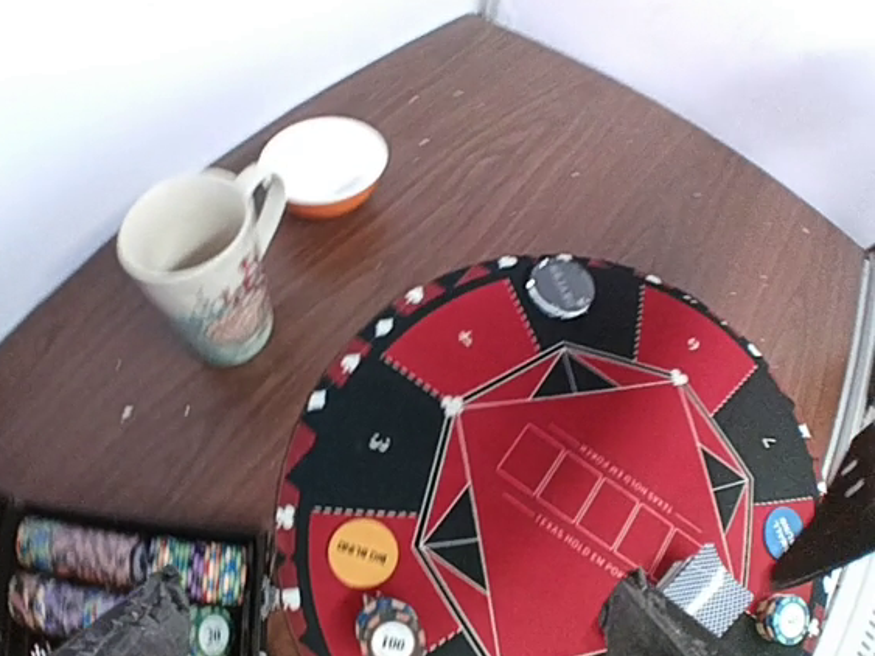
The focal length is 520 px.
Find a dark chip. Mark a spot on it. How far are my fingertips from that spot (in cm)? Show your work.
Where the fingertips would meet: pixel (397, 611), depth ≈ 9.3 cm
Dark chip: pixel (560, 283), depth ≈ 45.2 cm
Ahead = object depth − fingertip depth = 45.2 − 9.3 = 35.9 cm
Right of the fingertips ≈ 14.9 cm
Down from the fingertips ≈ -10.7 cm
Distance = √(ahead² + right² + down²) = √(35.9² + 14.9² + (-10.7)²) = 40.3 cm
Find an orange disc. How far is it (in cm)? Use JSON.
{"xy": [359, 551], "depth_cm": 34.5}
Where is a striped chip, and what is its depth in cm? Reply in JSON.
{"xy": [392, 633], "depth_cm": 28.8}
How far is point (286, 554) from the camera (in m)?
0.345
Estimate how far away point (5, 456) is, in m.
0.369
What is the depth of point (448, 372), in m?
0.416
